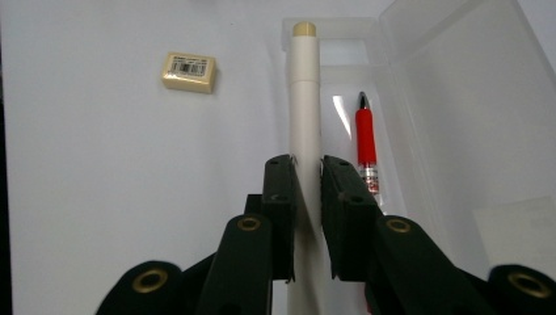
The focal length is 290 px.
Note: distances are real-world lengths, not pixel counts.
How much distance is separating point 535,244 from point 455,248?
0.135 ft

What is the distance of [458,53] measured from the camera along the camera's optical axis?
159 millimetres

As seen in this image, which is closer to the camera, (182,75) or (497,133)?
(497,133)

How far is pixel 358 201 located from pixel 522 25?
136 mm

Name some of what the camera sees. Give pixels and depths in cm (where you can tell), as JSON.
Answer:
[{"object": "red pen", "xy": [363, 134], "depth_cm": 18.9}, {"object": "clear plastic case", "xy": [453, 99]}]

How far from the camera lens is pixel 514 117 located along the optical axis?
13.5cm

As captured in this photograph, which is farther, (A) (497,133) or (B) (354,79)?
(B) (354,79)

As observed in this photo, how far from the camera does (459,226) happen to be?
0.524ft

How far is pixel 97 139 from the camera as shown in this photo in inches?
7.19

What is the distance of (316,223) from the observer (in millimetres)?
86

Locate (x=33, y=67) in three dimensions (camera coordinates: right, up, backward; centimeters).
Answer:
(-16.9, 6.2, -19.6)

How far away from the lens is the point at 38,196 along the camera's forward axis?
0.168m

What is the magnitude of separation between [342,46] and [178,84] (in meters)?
0.129

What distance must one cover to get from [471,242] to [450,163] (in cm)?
4.4

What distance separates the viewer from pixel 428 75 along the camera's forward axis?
0.177 metres

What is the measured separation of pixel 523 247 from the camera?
5.10 inches

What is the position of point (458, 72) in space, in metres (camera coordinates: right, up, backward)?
(0.102, 0.047, -0.159)

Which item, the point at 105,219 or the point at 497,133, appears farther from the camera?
the point at 105,219
